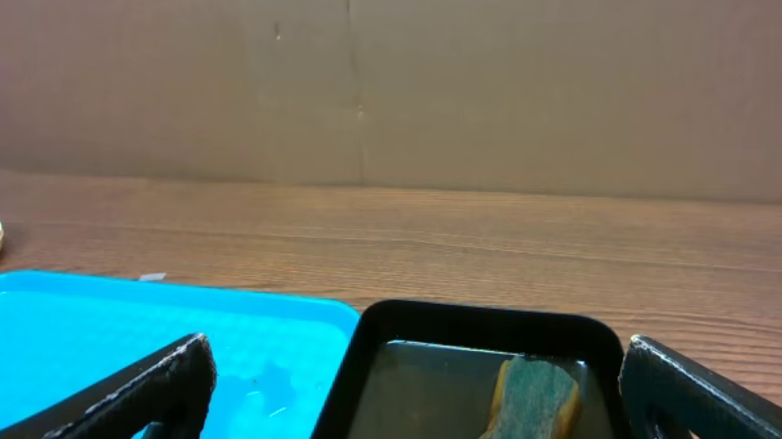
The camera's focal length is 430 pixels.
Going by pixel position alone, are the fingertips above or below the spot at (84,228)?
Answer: Below
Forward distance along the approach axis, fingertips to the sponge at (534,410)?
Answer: Around 4.6 in
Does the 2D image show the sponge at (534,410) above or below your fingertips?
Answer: Below
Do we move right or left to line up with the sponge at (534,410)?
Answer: Right
